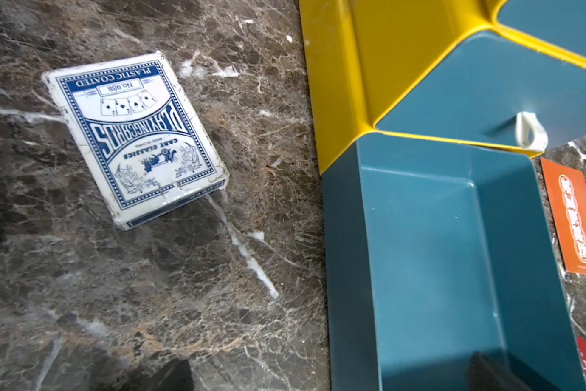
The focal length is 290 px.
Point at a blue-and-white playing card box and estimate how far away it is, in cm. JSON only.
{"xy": [133, 136], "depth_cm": 16.9}
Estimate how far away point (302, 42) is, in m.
0.27
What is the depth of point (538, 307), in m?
0.23
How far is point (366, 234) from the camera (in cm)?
16.0
